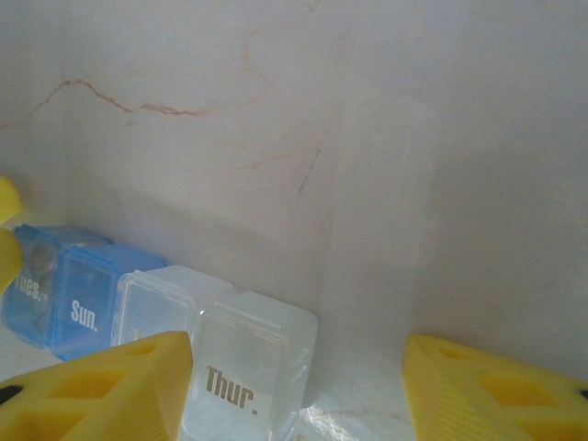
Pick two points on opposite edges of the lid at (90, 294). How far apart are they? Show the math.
Physical size: about 4.1 cm
Edge pixels: (52, 351), (123, 245)
Size in the image = sqrt((123 - 52)^2 + (351 - 245)^2) = 128 px
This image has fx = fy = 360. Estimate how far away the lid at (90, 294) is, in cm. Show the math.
Distance from the camera = focal length * physical size / size in the image = 360 * 4.1 / 128 = 11.5 cm
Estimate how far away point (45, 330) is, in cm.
12.2
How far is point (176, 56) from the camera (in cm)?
12.0
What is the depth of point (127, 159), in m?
0.133
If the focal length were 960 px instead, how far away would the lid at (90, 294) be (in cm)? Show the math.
Distance from the camera = focal length * physical size / size in the image = 960 * 4.1 / 128 = 30.7 cm
